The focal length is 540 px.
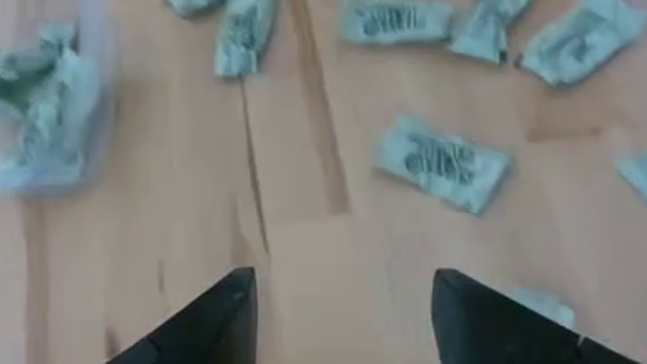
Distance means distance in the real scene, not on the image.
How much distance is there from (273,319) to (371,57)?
5.72 inches

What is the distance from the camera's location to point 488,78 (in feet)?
0.901

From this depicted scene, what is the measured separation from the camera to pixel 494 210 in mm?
250

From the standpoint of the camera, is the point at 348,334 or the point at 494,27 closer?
the point at 348,334

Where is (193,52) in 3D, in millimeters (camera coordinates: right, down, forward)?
(-75, -75, 311)

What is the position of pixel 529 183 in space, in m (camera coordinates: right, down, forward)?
(0.094, 0.001, 0.252)

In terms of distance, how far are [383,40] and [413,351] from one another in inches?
6.19

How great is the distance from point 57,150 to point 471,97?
22.1 centimetres

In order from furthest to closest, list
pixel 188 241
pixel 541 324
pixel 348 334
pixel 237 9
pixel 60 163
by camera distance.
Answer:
1. pixel 237 9
2. pixel 60 163
3. pixel 188 241
4. pixel 348 334
5. pixel 541 324

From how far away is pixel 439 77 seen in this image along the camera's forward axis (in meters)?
0.279

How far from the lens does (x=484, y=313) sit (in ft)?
0.276

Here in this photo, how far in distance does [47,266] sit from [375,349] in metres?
0.175

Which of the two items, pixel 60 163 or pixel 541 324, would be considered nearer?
pixel 541 324

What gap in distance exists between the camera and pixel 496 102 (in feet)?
0.883

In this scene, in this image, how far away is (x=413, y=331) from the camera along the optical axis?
0.235 m

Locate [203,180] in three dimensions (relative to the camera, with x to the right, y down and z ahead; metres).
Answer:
(-0.063, -0.001, 0.280)

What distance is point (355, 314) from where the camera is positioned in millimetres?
242

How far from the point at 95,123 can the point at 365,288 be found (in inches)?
7.06

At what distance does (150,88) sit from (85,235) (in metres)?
0.090

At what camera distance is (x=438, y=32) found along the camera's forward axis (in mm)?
281

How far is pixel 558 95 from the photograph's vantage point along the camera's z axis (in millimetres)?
265

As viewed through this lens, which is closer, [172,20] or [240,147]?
[240,147]

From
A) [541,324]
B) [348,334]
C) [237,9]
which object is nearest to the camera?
[541,324]
